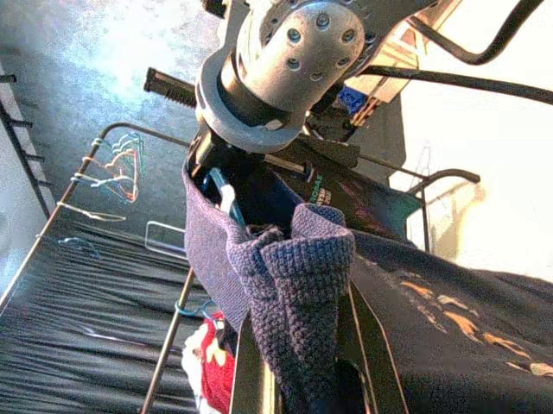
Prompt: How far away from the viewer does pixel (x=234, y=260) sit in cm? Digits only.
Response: 7.3

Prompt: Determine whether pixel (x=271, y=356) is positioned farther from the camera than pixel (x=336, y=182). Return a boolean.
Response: False

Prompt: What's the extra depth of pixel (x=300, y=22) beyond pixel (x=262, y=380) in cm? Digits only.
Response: 8.5

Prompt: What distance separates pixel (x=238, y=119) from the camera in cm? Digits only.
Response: 19.1

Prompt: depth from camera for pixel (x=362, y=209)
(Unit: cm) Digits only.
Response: 94.3

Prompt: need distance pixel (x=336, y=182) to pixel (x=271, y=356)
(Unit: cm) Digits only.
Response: 89.5

